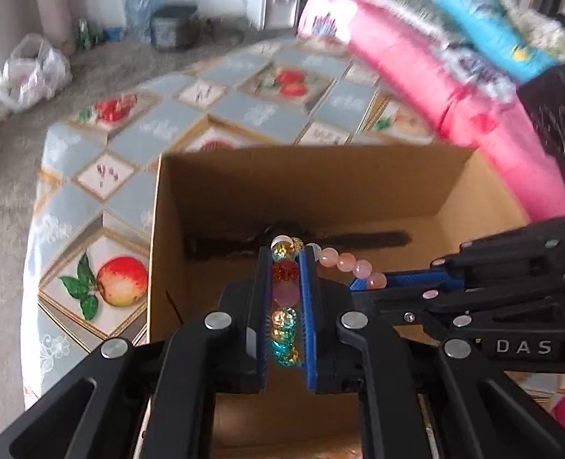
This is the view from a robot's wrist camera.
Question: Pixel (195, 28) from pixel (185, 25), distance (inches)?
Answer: 4.0

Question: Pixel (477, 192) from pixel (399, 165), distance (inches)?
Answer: 3.5

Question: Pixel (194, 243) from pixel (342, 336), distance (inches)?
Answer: 10.7

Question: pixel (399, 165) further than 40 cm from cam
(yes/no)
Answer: no

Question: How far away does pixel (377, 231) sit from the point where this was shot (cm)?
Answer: 36.4

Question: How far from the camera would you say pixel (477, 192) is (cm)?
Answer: 29.5

